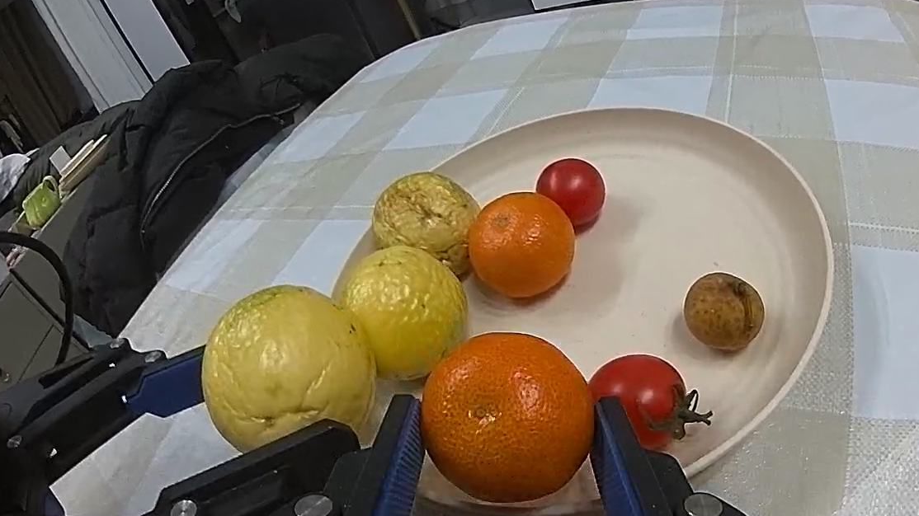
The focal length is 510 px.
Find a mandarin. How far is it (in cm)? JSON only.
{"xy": [520, 244], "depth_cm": 18.1}
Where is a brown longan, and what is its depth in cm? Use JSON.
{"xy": [723, 310], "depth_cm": 14.3}
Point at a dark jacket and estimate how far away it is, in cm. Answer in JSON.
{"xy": [185, 156], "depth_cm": 67.7}
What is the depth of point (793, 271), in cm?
15.8
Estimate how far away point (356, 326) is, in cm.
14.4
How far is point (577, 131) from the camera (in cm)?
25.3
